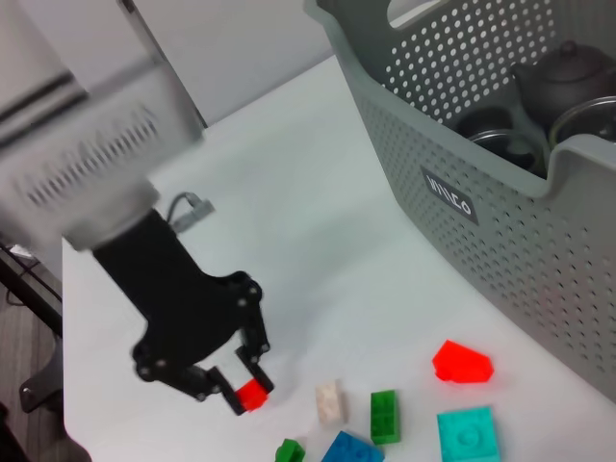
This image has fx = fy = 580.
| the red block_width (cm) | 1.8 |
| the red block distance from viewpoint (cm) | 39.4 |
